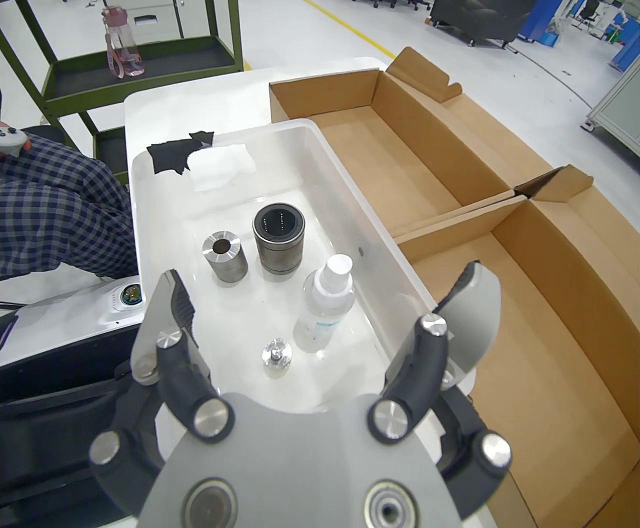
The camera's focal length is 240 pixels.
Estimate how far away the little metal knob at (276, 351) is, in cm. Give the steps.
True size ≈ 2.8 cm
Edges: (273, 368), (280, 338)
Size in the image = √((280 − 273)² + (368 − 338)²) = 31 px
Distance = focal length × true size ÷ size in the image = 240 × 2.8 ÷ 31 = 21.7 cm
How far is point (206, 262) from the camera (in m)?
0.29
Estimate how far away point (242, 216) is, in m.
0.33
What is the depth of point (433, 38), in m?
2.65
